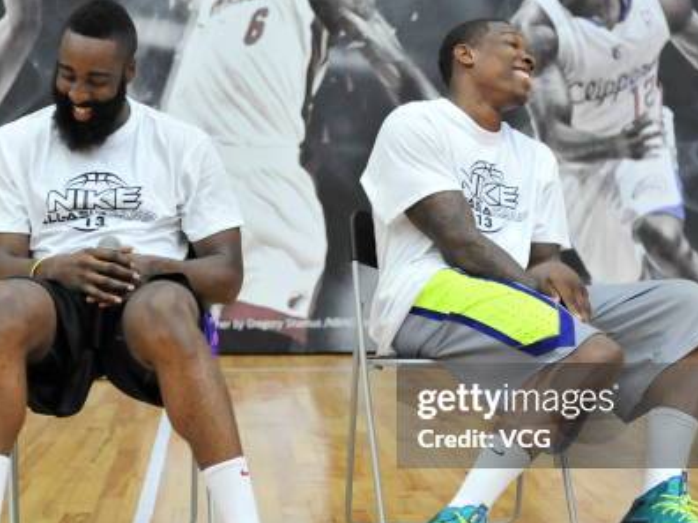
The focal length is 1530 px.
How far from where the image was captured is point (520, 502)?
4.05 metres

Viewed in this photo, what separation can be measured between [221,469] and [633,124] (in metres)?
6.33

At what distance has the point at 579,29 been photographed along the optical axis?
29.5 feet

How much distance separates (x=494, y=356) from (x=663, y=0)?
6.07 meters

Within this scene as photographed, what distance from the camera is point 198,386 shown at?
310cm

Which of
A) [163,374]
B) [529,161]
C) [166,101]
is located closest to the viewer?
[163,374]

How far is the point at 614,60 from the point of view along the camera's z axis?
9.00m

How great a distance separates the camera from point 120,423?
19.8 feet

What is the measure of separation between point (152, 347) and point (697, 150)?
21.3 ft

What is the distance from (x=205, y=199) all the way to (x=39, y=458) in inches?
76.2

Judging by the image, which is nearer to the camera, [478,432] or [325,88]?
[478,432]

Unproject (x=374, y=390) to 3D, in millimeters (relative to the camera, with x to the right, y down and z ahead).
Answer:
(121, 609, 7234)

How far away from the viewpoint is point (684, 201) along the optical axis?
908 centimetres

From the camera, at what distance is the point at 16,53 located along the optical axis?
8652mm

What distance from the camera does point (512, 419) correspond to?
342 centimetres

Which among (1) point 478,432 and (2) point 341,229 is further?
(2) point 341,229

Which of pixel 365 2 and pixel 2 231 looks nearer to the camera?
pixel 2 231

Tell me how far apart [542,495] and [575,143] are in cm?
475

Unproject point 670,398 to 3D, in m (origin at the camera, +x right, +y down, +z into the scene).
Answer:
(0.73, 0.31, 3.48)

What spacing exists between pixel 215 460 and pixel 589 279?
612 cm

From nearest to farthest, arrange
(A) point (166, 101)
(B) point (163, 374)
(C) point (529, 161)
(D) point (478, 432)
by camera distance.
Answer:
(B) point (163, 374), (C) point (529, 161), (D) point (478, 432), (A) point (166, 101)

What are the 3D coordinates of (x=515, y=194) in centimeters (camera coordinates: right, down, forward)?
(41, -16, 379)

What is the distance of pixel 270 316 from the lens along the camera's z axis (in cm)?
881
